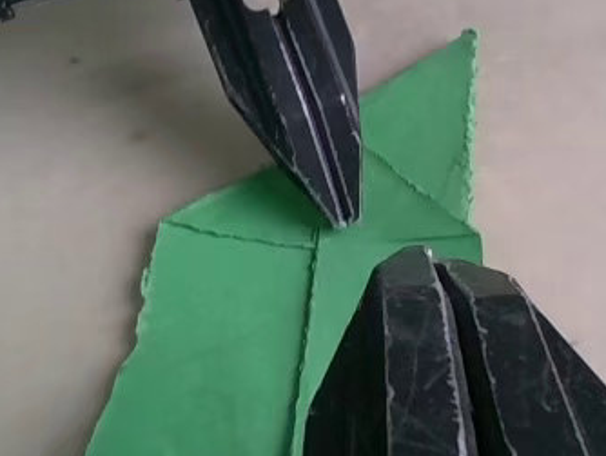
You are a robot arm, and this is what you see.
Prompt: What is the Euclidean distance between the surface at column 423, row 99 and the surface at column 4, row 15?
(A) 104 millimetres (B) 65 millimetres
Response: (A)

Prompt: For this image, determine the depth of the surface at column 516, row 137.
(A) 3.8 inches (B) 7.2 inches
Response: (B)

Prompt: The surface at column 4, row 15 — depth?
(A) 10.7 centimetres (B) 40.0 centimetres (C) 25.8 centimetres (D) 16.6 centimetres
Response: (D)

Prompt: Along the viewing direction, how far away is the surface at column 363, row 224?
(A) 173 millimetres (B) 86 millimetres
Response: (A)

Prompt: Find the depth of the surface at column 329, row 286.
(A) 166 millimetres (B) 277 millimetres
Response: (A)

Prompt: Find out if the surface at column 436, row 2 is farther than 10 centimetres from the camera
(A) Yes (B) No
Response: (A)

